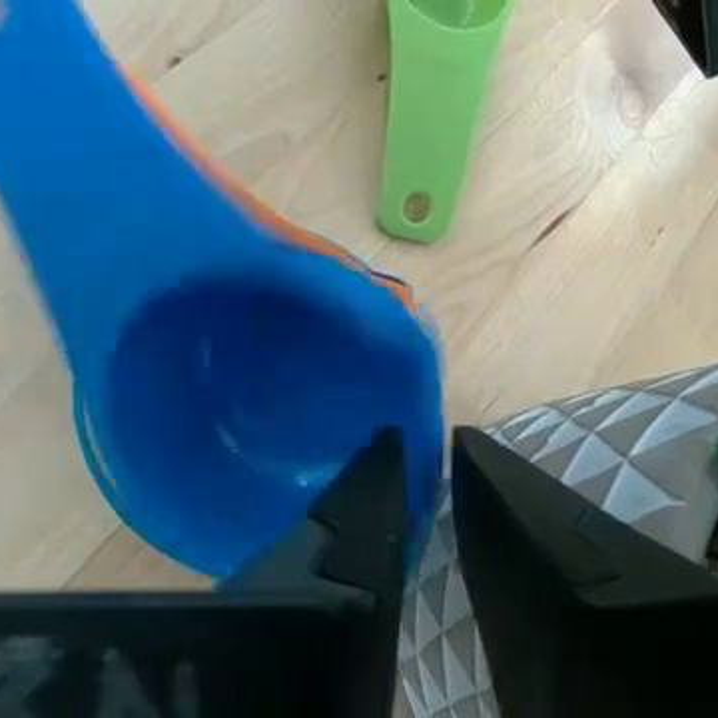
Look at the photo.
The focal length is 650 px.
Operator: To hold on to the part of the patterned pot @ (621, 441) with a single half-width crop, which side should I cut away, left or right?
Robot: left
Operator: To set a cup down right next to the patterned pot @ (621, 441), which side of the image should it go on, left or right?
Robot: right
